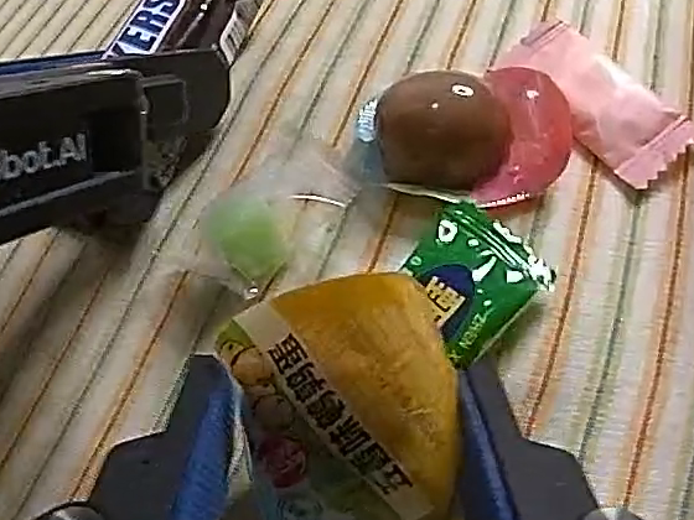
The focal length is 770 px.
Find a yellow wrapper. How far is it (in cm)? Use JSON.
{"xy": [338, 365], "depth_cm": 10.5}
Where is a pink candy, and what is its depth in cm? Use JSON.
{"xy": [627, 125], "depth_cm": 15.2}
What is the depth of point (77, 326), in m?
0.153
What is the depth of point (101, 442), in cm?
13.5
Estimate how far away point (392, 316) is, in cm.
10.9
